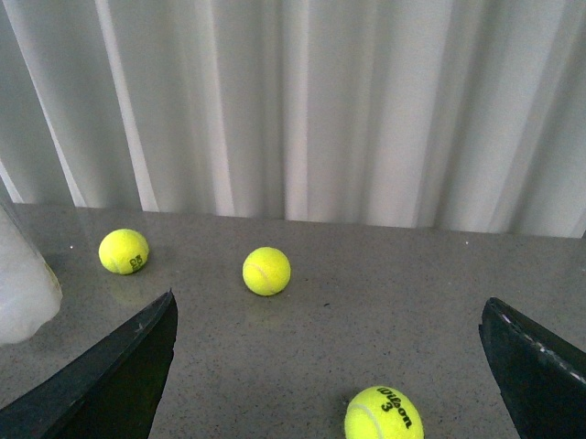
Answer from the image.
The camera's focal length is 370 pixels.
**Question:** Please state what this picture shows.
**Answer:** Three yellow-green tennis balls rest on a dark, speckled surface before a pale pleated curtain, with two dark gripper fingers in the foreground and part of a whitish object at the left edge.

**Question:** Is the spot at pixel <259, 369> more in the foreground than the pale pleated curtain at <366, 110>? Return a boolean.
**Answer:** True

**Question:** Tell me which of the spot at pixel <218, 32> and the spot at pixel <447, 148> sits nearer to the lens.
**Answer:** The spot at pixel <218, 32>

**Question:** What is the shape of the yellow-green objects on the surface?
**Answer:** They are spherical.

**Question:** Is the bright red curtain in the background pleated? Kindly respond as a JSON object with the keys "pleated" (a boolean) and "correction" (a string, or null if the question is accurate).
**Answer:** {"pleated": true, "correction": "The curtain is not bright red; it is a pale whitish grey."}

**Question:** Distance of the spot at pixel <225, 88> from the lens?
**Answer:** 0.58 meters

